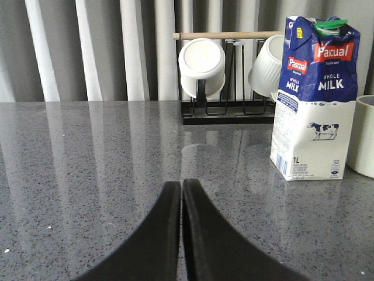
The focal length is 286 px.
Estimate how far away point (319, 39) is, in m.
0.314
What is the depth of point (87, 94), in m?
0.785
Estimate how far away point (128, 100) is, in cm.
78.0
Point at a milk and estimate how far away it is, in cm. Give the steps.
Location: (316, 99)
Edge pixels: (277, 95), (355, 105)
Size in the image = √((355 − 277)² + (105 − 95)²) = 79 px
Actual size ≈ 9.6 cm
Depth = focal length × actual size / size in the image = 286 × 9.6 / 79 = 34.8 cm
